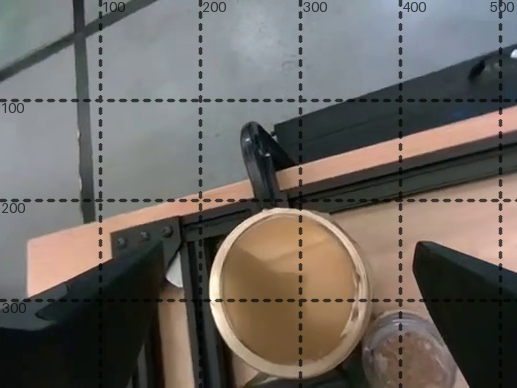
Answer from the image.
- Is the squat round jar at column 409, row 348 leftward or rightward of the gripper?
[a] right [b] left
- [a] right
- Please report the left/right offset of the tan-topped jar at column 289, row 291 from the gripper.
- 0.5 cm to the right.
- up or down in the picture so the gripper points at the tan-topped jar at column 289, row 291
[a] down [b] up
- [a] down
